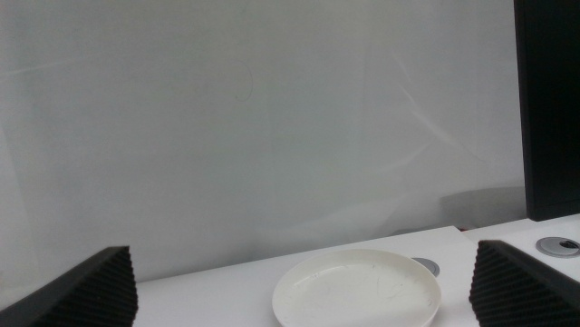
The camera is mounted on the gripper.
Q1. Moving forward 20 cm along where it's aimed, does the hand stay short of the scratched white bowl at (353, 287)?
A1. yes

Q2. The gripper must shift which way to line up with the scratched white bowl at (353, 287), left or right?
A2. Right!

